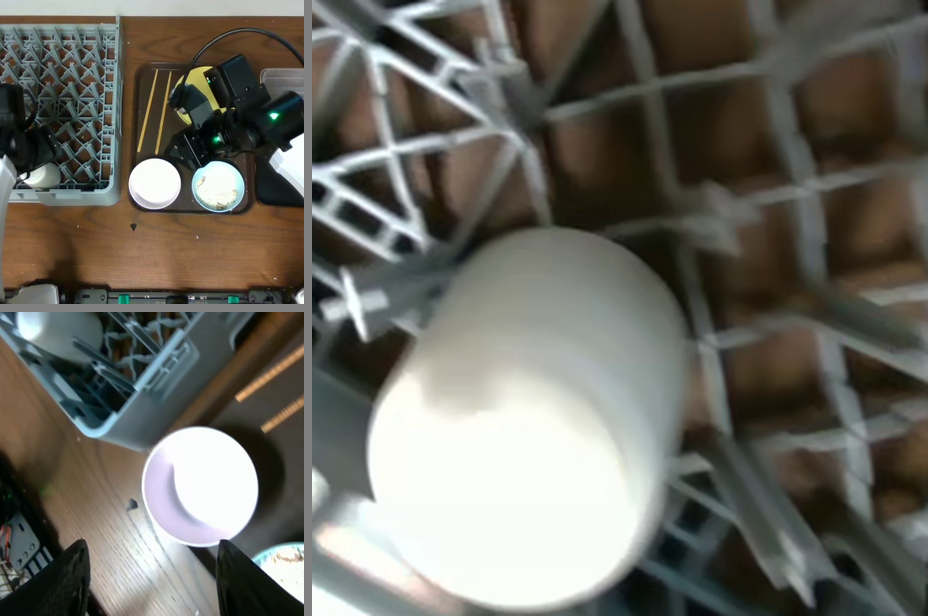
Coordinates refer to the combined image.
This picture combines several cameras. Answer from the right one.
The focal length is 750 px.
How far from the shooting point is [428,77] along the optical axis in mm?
216

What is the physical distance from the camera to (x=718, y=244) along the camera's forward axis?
0.231 meters

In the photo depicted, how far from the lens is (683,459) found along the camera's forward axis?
9.23 inches

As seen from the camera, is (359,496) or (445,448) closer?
(445,448)

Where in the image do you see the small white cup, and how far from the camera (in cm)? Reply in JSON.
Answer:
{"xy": [531, 420], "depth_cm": 13.7}

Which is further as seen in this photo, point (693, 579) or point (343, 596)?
point (693, 579)

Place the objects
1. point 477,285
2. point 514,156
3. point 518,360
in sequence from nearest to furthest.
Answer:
1. point 518,360
2. point 477,285
3. point 514,156

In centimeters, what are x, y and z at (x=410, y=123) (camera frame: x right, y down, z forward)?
(-6.3, -5.5, 22.4)

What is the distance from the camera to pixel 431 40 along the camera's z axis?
214 millimetres

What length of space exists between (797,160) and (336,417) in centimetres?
15.3

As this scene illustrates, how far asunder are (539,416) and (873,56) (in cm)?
16.0

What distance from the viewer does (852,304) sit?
206 mm

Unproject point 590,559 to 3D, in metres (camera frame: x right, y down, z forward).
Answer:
(-0.006, 0.048, 0.144)

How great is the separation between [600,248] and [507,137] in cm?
5.1

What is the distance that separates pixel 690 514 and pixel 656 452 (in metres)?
0.100

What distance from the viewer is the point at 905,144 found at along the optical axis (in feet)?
0.760

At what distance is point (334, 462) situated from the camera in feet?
0.619

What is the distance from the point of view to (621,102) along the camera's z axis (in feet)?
0.746
